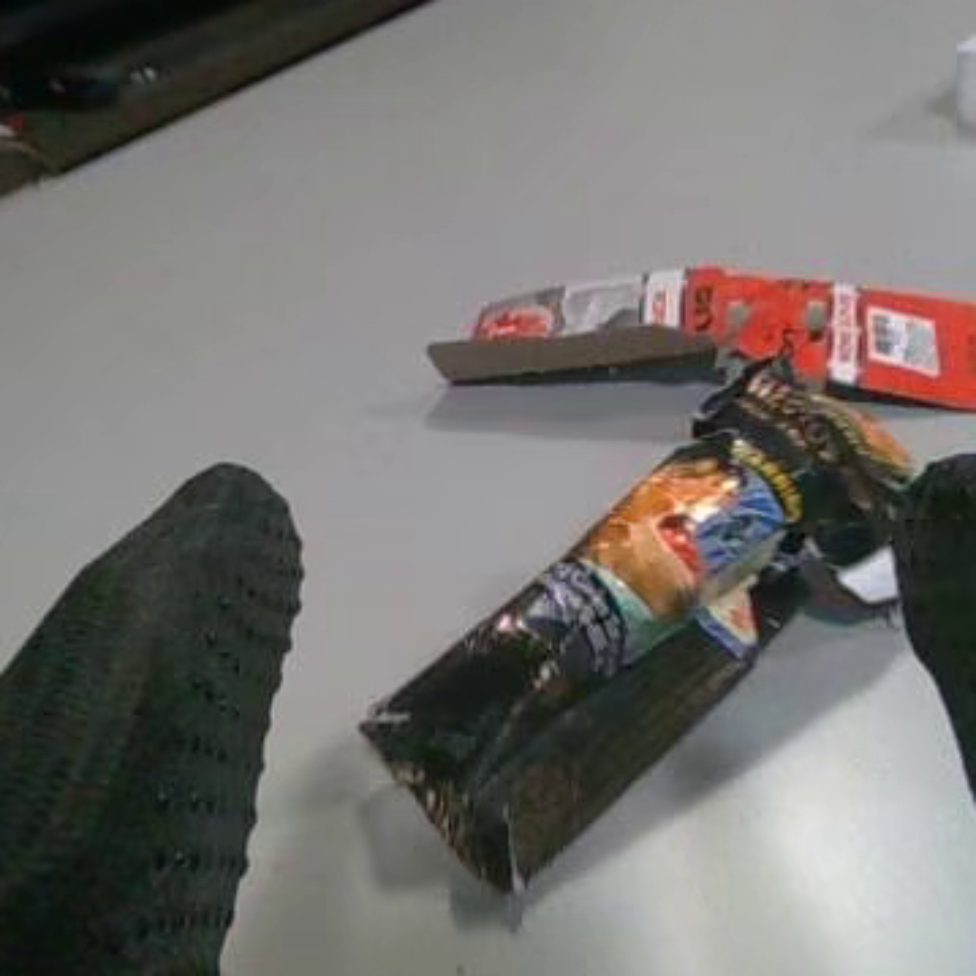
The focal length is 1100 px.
**What distance is the dark snack wrapper from the camera at?**
Roughly 18.3 cm.

**Can u tell how long the dark snack wrapper is**
Roughly 11.3 cm.

